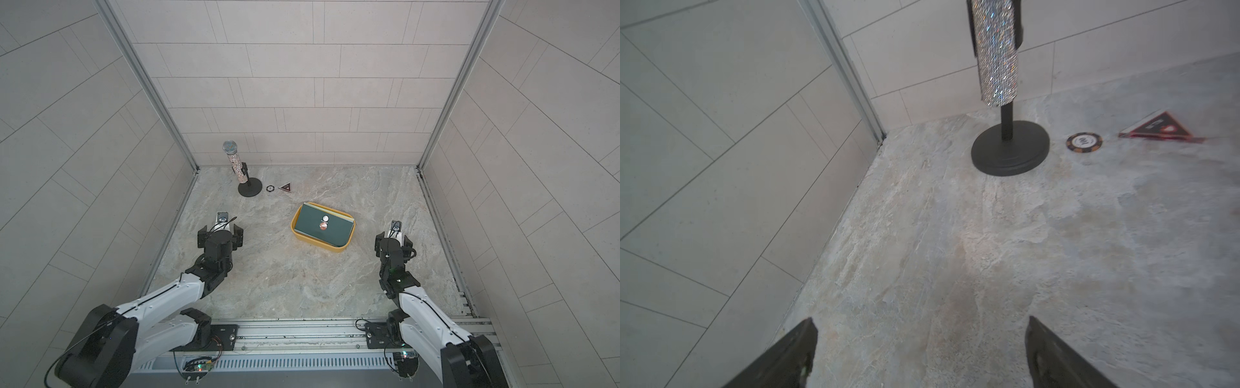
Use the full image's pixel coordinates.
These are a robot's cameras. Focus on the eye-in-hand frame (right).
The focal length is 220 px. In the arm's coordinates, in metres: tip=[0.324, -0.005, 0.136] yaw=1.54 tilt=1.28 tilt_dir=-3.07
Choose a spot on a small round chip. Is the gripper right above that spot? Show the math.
Small round chip: at (1084, 142)
Going straight down, the gripper lands at: (973, 376)
Gap right in the image ≈ 0.188 m
Gap up in the image ≈ 0.223 m
Image right, in the arm's axes = (cos(yaw), sin(yaw)) = (cos(1.54), sin(1.54)) = (0.031, 1.000)
Image up, in the arm's axes = (-sin(yaw), cos(yaw)) = (-1.000, 0.031)
Move = gap right × image right + gap up × image up = 0.188 × (0.031, 1.000) + 0.223 × (-1.000, 0.031) = (-0.217, 0.195) m
Goal = tip + move = (0.324, -0.005) + (-0.217, 0.195) = (0.107, 0.190) m
Length of the move = √((-0.217)² + 0.195²) = 0.292 m
Lined up (within 0.02 m)? 0.292 ≥ 0.02, so no
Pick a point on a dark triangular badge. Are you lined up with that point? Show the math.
Dark triangular badge: at (1157, 129)
Going straight down, the gripper lands at: (973, 376)
Gap right in the image ≈ 0.262 m
Gap up in the image ≈ 0.211 m
Image right, in the arm's axes = (cos(yaw), sin(yaw)) = (cos(1.54), sin(1.54)) = (0.031, 1.000)
Image up, in the arm's axes = (-sin(yaw), cos(yaw)) = (-1.000, 0.031)
Move = gap right × image right + gap up × image up = 0.262 × (0.031, 1.000) + 0.211 × (-1.000, 0.031) = (-0.203, 0.269) m
Goal = tip + move = (0.324, -0.005) + (-0.203, 0.269) = (0.121, 0.264) m
Length of the move = √((-0.203)² + 0.269²) = 0.337 m
Lined up (within 0.02 m)? 0.337 ≥ 0.02, so no
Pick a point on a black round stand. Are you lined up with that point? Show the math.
Black round stand: at (1009, 147)
Going straight down, the gripper lands at: (973, 376)
Gap right in the image ≈ 0.097 m
Gap up in the image ≈ 0.246 m
Image right, in the arm's axes = (cos(yaw), sin(yaw)) = (cos(1.54), sin(1.54)) = (0.031, 1.000)
Image up, in the arm's axes = (-sin(yaw), cos(yaw)) = (-1.000, 0.031)
Move = gap right × image right + gap up × image up = 0.097 × (0.031, 1.000) + 0.246 × (-1.000, 0.031) = (-0.243, 0.105) m
Goal = tip + move = (0.324, -0.005) + (-0.243, 0.105) = (0.081, 0.100) m
Length of the move = √((-0.243)² + 0.105²) = 0.265 m
Lined up (within 0.02 m)? 0.265 ≥ 0.02, so no
